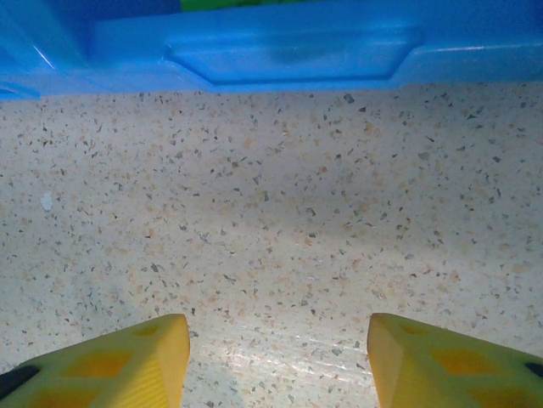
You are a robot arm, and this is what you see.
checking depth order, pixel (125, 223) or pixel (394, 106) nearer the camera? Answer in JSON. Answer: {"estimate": "pixel (394, 106)"}
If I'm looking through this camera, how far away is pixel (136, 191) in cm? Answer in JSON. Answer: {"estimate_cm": 16.8}
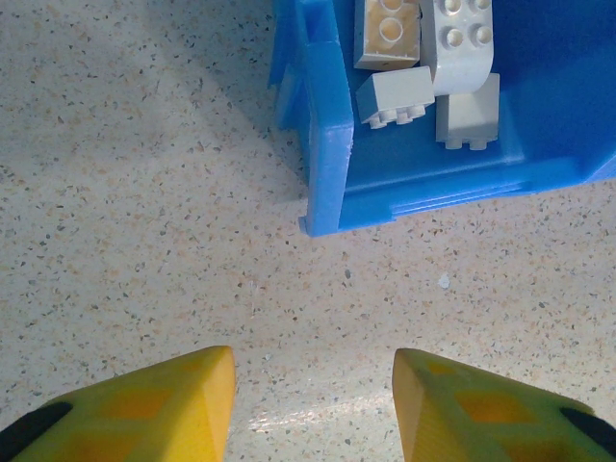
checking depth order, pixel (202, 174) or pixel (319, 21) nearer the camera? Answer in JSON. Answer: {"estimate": "pixel (319, 21)"}
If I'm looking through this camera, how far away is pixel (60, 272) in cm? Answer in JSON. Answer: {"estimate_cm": 20.1}
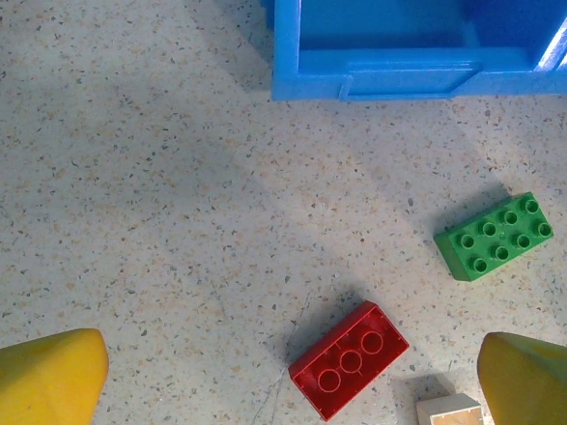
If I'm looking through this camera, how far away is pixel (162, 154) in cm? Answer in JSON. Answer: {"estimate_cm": 23.7}
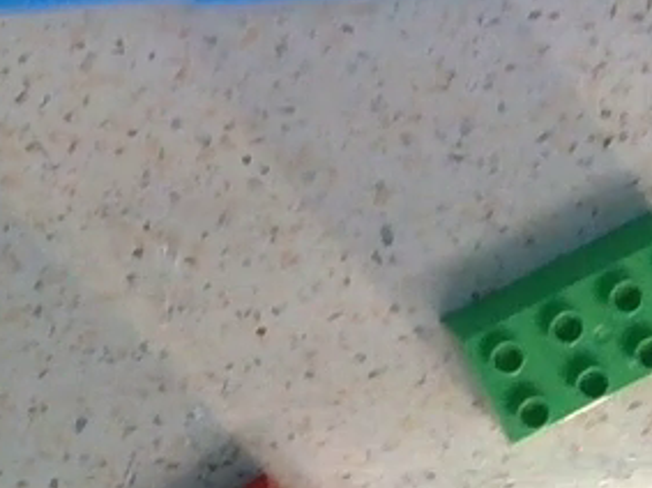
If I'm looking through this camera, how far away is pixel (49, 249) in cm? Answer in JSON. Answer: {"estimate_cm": 22.4}
